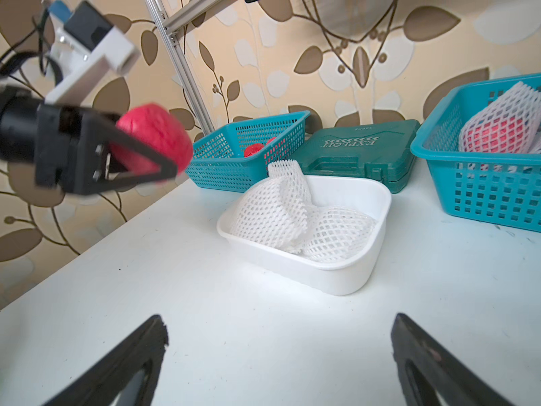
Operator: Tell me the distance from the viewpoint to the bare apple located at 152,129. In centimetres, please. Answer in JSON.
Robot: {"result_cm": 24}
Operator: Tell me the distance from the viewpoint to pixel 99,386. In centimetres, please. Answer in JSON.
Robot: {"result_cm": 7}
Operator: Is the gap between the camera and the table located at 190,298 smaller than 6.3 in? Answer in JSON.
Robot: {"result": false}
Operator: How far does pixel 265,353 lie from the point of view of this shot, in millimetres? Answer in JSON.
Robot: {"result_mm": 248}
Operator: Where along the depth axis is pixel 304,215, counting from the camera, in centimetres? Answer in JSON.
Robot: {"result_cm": 29}
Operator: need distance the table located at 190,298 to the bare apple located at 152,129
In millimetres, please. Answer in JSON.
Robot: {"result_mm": 234}
